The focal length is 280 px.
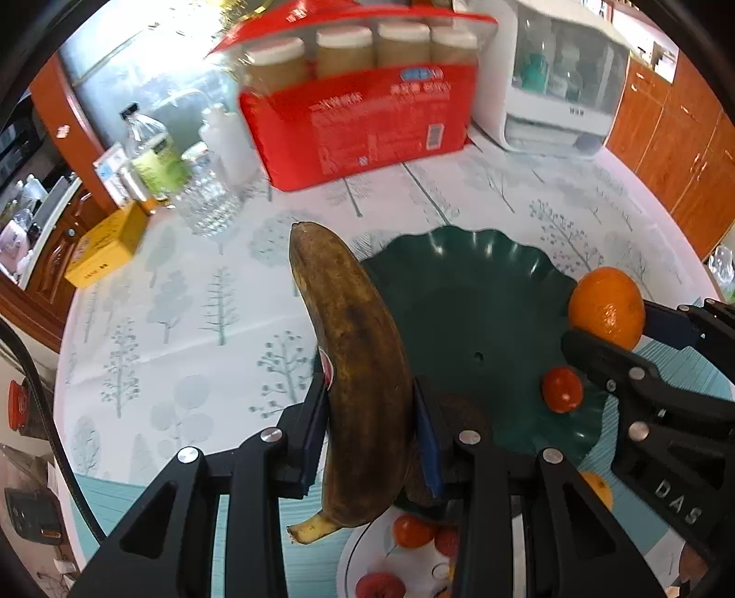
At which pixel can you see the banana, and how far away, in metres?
[358,368], 0.099 metres

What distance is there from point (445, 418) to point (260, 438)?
2.41 inches

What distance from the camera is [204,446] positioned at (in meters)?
0.196

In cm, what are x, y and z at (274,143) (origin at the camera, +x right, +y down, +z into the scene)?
(-10.0, -18.3, 25.7)

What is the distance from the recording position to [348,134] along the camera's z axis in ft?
0.894

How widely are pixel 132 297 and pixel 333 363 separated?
0.356 m

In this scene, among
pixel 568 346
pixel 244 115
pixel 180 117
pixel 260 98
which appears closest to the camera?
pixel 568 346

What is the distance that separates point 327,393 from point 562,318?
214 millimetres

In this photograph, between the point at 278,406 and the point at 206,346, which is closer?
the point at 278,406

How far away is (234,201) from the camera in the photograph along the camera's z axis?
0.322 metres

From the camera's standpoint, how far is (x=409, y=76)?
0.219 metres

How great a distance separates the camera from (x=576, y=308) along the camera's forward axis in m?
0.104

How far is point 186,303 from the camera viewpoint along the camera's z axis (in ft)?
0.882

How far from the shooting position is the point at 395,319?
0.228m

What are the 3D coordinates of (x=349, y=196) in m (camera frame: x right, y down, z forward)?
(-0.019, -0.138, 0.318)

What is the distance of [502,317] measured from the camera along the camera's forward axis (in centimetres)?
22.0

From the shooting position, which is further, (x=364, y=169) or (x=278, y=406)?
(x=364, y=169)

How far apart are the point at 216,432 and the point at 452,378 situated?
200mm
